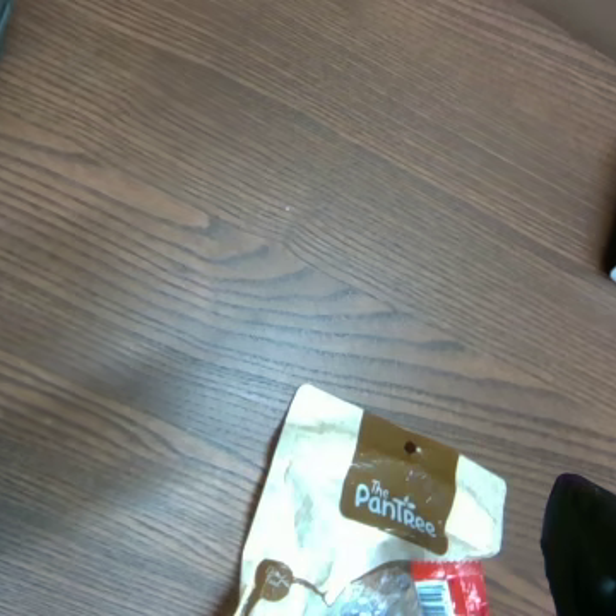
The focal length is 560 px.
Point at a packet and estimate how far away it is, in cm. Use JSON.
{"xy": [379, 498], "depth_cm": 31.8}
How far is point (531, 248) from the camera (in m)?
0.385
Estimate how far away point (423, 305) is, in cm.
36.3
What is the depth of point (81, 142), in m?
0.325
